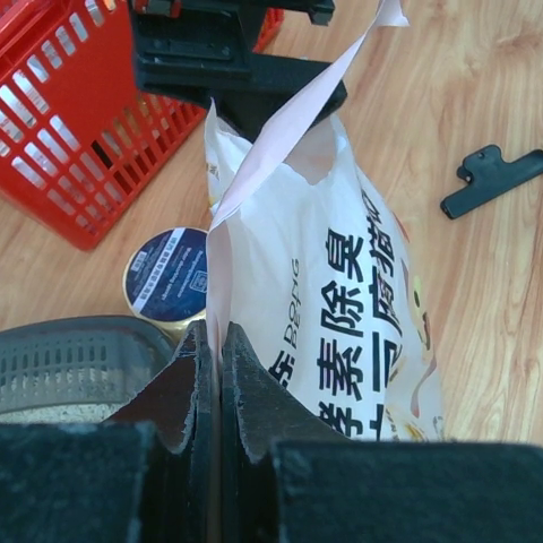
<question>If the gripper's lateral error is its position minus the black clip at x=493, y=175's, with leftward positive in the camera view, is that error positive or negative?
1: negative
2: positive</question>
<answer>2</answer>
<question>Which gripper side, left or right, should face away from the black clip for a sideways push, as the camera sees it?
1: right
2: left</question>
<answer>2</answer>
